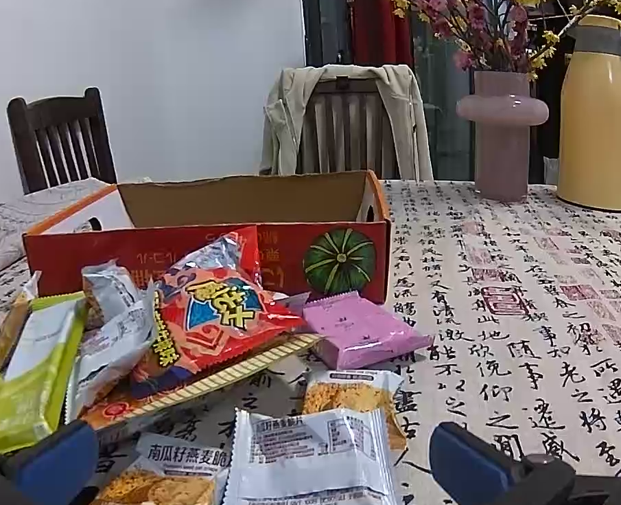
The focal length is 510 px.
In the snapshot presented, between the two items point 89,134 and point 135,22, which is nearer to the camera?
point 89,134

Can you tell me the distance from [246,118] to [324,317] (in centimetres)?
190.1

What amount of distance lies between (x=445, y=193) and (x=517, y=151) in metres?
0.136

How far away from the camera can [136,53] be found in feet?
5.660

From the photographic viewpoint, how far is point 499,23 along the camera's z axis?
0.678 metres

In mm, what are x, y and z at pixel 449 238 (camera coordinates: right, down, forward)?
(159, -18, 573)

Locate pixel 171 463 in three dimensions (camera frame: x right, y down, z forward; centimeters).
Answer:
(-6.4, 9.7, 21.7)

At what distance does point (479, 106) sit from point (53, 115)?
1032mm

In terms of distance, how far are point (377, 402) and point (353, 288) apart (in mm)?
160

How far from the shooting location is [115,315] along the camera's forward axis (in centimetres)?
30.8

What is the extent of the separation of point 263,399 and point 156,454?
85 millimetres

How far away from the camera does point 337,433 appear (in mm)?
218

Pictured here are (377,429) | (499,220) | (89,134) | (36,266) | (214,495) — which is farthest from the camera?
(89,134)

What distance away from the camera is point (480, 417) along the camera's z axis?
0.885 ft

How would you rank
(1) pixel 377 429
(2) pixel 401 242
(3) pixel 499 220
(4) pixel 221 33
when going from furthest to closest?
(4) pixel 221 33 > (3) pixel 499 220 > (2) pixel 401 242 > (1) pixel 377 429

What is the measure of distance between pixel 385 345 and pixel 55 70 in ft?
4.241

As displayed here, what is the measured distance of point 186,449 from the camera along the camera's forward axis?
0.738 feet

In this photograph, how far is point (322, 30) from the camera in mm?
2097

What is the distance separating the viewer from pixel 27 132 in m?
1.063

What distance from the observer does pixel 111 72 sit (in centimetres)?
153.9

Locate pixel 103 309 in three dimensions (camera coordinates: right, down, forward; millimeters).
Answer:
(-132, 35, 308)

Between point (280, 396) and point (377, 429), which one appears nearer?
point (377, 429)

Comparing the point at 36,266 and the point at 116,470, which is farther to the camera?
the point at 36,266
